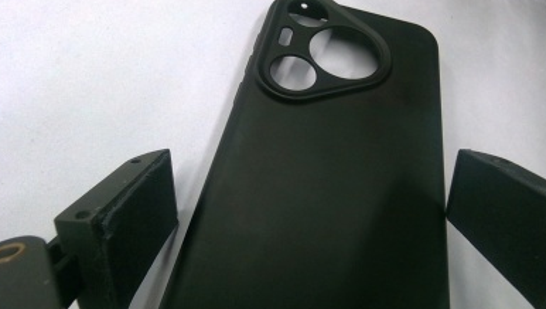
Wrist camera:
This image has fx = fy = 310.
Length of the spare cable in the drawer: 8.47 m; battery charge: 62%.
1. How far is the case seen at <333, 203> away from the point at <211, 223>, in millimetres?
A string stretched from the case seen at <333, 203> to the point at <211, 223> would measure 37 mm.
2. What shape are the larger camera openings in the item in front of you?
They are round.
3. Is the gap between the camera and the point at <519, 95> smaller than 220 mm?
yes
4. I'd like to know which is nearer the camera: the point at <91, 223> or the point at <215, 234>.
Between the point at <91, 223> and the point at <215, 234>, the one more in the foreground is the point at <91, 223>.
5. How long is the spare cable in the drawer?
8.47 m
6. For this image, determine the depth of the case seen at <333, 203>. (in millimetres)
From the viewpoint of this photo, the case seen at <333, 203> is 94 mm away.
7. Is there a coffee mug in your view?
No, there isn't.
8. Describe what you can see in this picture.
A black phone case with camera cutouts lies on a white surface, with dark gripper jaws on either side of it.
